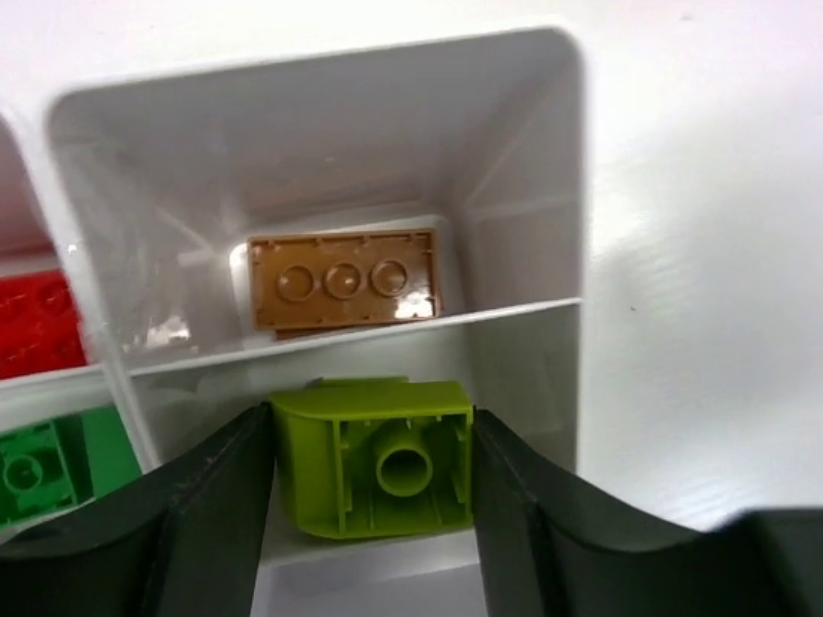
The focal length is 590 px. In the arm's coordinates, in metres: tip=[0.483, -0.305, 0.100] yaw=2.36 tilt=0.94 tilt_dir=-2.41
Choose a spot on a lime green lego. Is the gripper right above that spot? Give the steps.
Lime green lego: pixel (371, 451)
Spot straight below the gripper: (369, 420)
Offset right in the image ≈ 0.000 m
Offset up in the image ≈ -0.006 m
Image right, in the arm's axes = (cos(yaw), sin(yaw)) = (cos(2.36), sin(2.36)) = (-0.710, 0.704)
Image up, in the arm's axes = (-sin(yaw), cos(yaw)) = (-0.704, -0.710)
Move = offset right · image right + offset up · image up = 0.000 · (-0.710, 0.704) + (-0.006) · (-0.704, -0.710) = (0.004, 0.004) m
New position = tip + move = (0.483, -0.305) + (0.004, 0.004) = (0.487, -0.301) m
Length of the move = √(0.004² + 0.004²) = 0.006 m
Lined up (within 0.02 m)? 0.006 < 0.02, so yes
